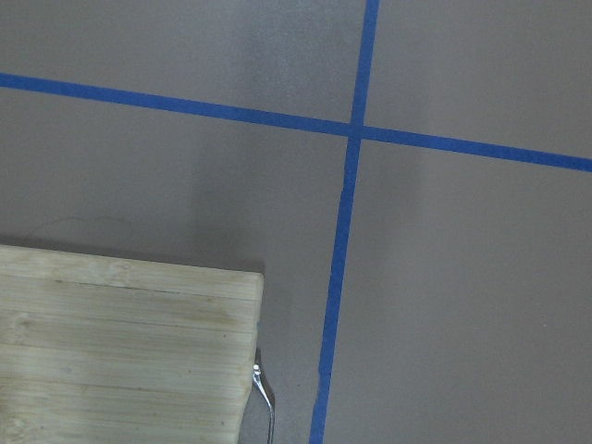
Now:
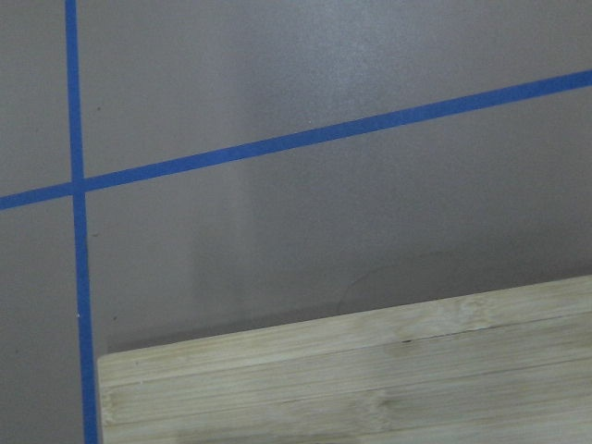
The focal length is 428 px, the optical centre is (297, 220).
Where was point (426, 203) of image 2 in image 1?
[125, 176]
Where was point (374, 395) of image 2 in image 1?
[17, 315]
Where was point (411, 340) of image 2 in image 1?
[61, 281]
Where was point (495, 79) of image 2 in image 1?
[218, 92]
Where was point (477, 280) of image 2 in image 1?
[142, 249]
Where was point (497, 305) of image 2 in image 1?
[136, 272]
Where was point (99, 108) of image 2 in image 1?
out of view
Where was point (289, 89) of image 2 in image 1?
[44, 31]
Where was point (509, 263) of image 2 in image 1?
[170, 243]
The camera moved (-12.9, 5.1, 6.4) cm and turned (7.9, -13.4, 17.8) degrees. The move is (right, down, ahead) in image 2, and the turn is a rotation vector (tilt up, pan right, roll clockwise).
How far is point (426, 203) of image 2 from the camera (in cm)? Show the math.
In image 1: (125, 176)
Lens distortion: small
Corrected for the turn = (125, 176) rotated by (-7.9, 13.4, -17.8) degrees = (235, 272)
Shift in x = 235 − 426 = -191 px
Pixels from centre = 235 − 297 = -62 px
Depth = (focal length × move right − pixels from centre × move ahead) / shift = (428 × (-12.9) − (-62) × 6.4) / (-191) = (-5521.2 − (-396.8)) / (-191) = -5124.4 / (-191) = 26.8 cm
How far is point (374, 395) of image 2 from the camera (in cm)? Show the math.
In image 1: (17, 315)
Lens distortion: small
Corrected for the turn = (17, 315) rotated by (-7.9, 13.4, -17.8) degrees = (179, 428)
Shift in x = 179 − 374 = -195 px
Pixels from centre = 179 − 297 = -118 px
Depth = (focal length × move right − pixels from centre × move ahead) / shift = (428 × (-12.9) − (-118) × 6.4) / (-195) = (-5521.2 − (-755.2)) / (-195) = -4766 / (-195) = 24.4 cm
